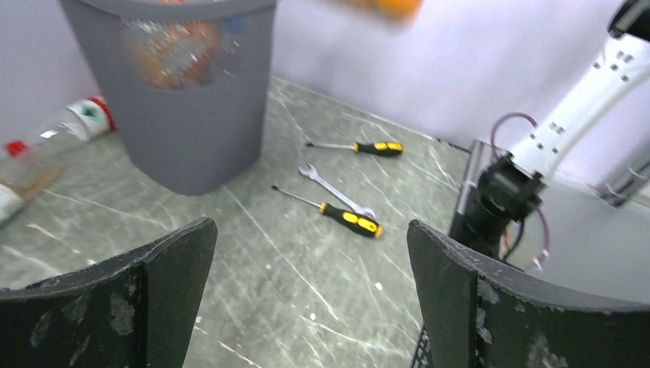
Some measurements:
1. How far would my fingertips travel in a straight line to get to the bin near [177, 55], in cm?
31.8
